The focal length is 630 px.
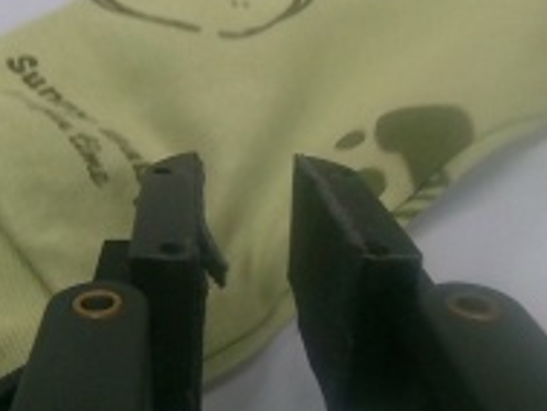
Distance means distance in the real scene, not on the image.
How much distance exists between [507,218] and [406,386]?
0.241 ft

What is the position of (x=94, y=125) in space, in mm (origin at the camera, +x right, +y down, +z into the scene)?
(-32, -14, 109)

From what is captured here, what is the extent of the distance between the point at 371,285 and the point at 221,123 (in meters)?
0.055

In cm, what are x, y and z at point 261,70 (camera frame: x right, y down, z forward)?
(-0.3, -2.9, 13.4)

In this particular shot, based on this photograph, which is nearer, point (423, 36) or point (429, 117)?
point (429, 117)

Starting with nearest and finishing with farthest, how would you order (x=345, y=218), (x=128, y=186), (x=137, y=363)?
(x=137, y=363) → (x=345, y=218) → (x=128, y=186)

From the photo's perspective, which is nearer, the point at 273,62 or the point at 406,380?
the point at 406,380

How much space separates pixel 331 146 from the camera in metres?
0.124

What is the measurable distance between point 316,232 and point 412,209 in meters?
0.039

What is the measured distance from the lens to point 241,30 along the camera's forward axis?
144 millimetres

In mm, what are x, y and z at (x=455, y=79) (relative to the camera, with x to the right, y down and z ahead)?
(40, -28, 148)

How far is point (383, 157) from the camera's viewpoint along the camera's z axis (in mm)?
124

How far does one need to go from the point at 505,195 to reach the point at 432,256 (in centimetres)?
2.4

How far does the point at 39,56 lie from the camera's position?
12.2 cm

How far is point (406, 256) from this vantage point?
0.076m

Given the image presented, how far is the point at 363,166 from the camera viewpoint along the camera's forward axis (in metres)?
0.122

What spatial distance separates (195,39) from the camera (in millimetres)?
138

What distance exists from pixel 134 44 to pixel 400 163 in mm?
60

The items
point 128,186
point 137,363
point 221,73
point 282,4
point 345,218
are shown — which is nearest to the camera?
point 137,363

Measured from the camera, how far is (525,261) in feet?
0.439

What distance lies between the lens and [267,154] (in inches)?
4.66

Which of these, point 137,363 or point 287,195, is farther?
point 287,195

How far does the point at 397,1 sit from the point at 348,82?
0.126 feet
